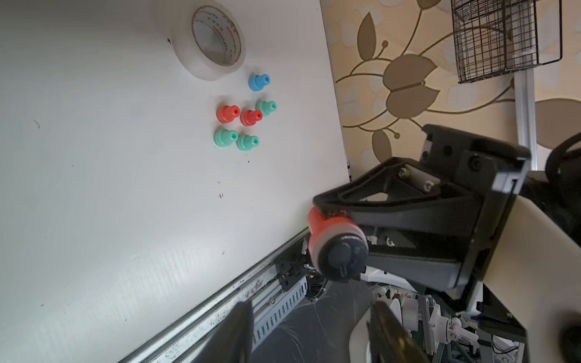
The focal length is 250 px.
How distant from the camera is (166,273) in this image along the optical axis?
1.200 feet

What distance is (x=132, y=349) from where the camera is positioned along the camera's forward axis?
336 mm

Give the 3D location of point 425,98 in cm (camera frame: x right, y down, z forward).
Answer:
(34.8, -19.8, 60.5)

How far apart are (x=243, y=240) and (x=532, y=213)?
403 mm

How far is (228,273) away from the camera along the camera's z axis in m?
0.433

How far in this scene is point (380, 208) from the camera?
0.130 m

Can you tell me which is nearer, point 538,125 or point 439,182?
point 439,182

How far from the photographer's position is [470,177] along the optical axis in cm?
13.6

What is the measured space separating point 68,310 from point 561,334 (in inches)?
16.03

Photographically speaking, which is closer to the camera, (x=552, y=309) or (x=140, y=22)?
(x=552, y=309)

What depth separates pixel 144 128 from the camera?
1.136 ft

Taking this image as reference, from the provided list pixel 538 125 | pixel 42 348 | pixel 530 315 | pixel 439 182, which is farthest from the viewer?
pixel 538 125

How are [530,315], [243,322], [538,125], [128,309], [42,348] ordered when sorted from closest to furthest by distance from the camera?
[243,322]
[530,315]
[42,348]
[128,309]
[538,125]

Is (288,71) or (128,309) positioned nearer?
(128,309)

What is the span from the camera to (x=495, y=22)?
450mm

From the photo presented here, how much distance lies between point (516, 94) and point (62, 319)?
78.3 centimetres

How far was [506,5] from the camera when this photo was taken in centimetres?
43.2

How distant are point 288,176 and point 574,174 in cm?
43.3

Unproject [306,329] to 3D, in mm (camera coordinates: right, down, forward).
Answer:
(37, 307, 563)

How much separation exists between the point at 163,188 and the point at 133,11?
0.222 metres

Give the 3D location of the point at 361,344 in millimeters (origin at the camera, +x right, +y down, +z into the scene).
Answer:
(189, 399, 652)

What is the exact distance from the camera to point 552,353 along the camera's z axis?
0.093 meters

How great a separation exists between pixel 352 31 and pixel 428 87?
0.263 metres
